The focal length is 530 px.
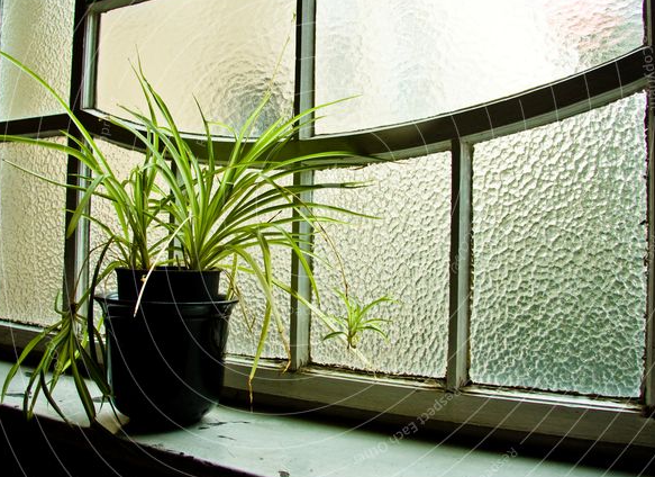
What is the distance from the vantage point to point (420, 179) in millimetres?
544

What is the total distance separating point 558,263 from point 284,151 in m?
0.31

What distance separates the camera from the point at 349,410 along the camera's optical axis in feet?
1.83

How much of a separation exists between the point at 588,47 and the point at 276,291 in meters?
0.41

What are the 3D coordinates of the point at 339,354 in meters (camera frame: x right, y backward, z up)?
(0.01, -0.58, -0.13)

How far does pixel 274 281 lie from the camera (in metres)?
0.50

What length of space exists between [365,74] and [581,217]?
0.27 m

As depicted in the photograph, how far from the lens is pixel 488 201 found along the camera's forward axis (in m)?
0.51

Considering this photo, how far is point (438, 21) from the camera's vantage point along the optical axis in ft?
1.79

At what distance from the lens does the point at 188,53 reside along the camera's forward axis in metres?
0.70

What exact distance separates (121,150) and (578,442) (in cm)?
65

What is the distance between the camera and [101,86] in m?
0.77

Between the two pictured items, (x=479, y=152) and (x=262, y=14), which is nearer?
(x=479, y=152)

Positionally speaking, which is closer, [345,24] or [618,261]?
[618,261]

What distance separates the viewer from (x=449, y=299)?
52cm

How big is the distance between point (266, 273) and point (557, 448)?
296mm

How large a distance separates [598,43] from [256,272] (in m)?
0.37

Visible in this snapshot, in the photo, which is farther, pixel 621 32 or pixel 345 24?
pixel 345 24

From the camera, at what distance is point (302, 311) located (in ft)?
1.95

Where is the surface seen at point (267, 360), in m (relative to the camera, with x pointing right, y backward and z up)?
(-0.07, -0.62, -0.14)

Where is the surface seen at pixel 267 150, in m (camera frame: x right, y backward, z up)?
(-0.07, -0.59, 0.10)
